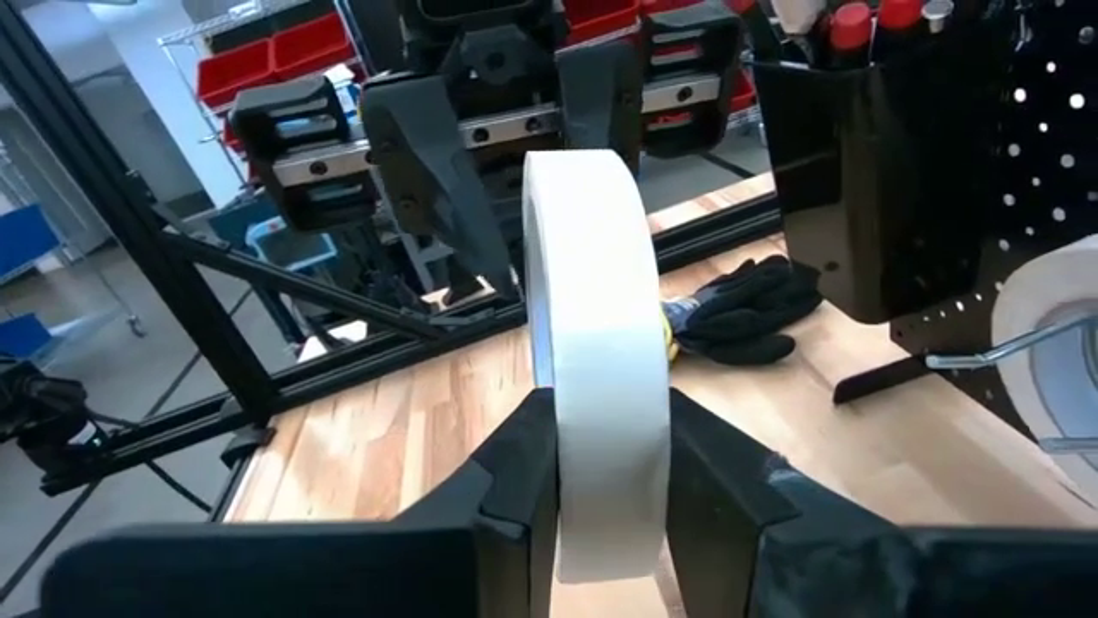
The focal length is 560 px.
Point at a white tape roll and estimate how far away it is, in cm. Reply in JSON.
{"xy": [592, 275], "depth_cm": 9.1}
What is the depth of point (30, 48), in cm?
46.8
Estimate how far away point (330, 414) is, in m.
0.61
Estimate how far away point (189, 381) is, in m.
3.06
